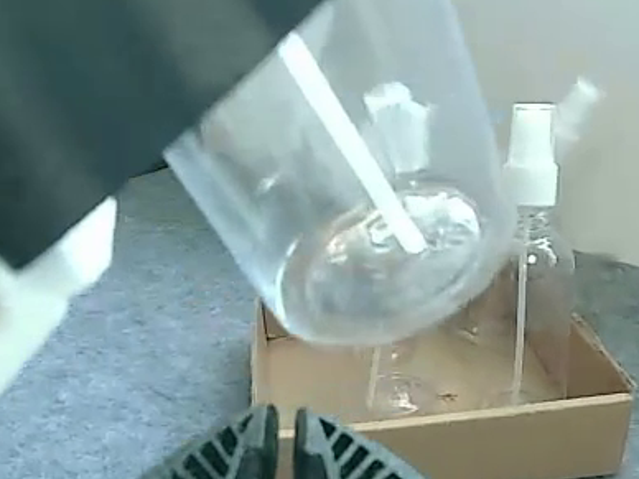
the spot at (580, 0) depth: 46.2 cm
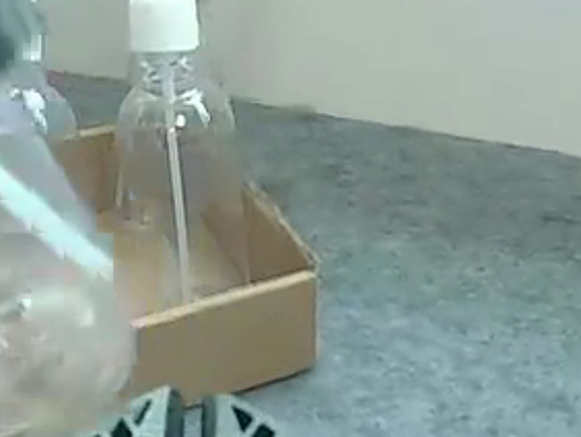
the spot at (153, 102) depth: 31.0 cm
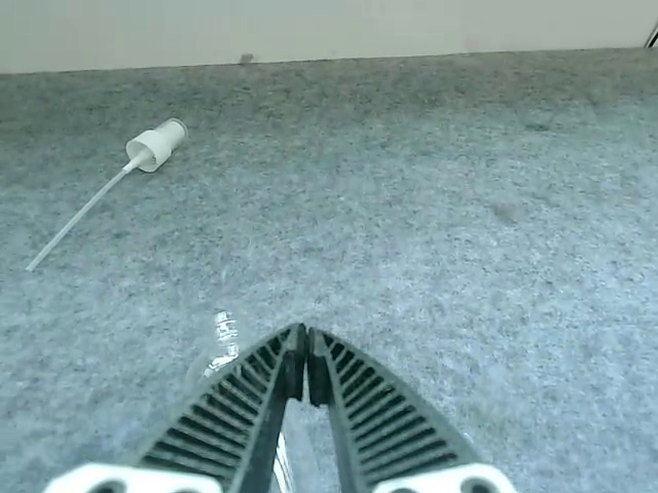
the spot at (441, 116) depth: 36.2 cm
